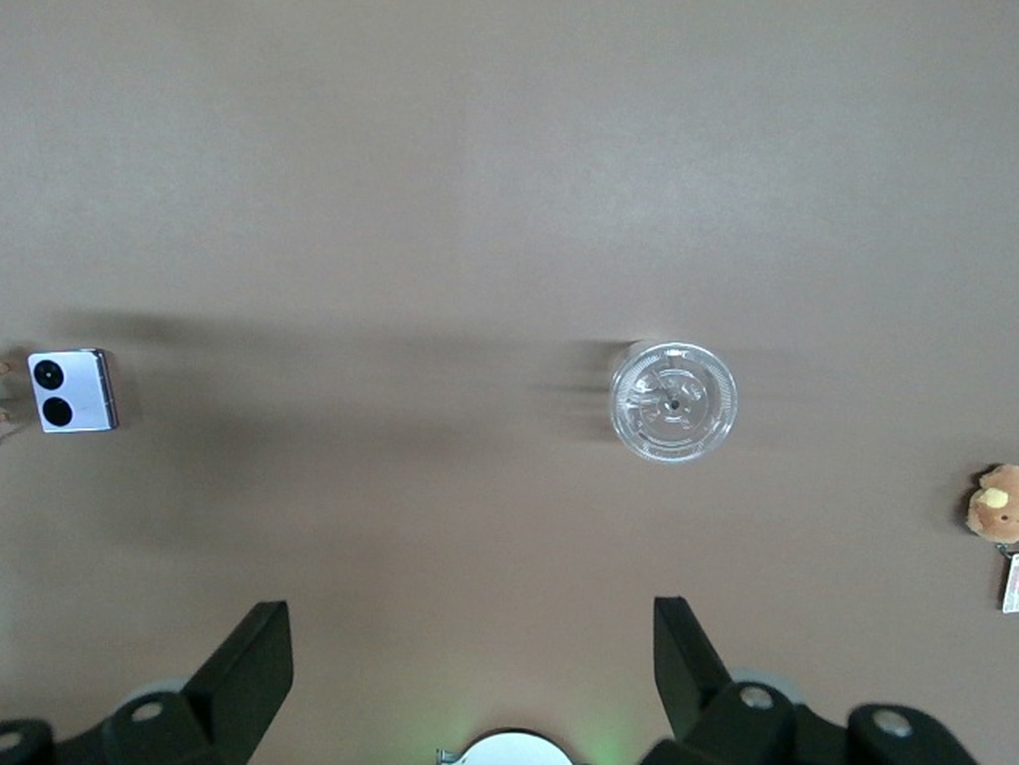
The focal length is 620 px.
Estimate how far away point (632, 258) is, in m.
0.599
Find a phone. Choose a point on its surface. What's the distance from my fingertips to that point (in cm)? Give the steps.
Where the fingertips would meet: pixel (472, 609), depth ~ 16.4 cm
Phone: pixel (69, 378), depth ~ 63.2 cm
Ahead = object depth - fingertip depth = 63.2 - 16.4 = 46.8 cm
Right of the fingertips ~ -44.9 cm
Down from the fingertips ~ -6.6 cm
Total distance = sqrt(ahead**2 + right**2 + down**2) = sqrt(46.8**2 + (-44.9)**2 + (-6.6)**2) = 65.2 cm
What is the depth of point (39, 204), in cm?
62.0
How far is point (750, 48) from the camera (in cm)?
55.3
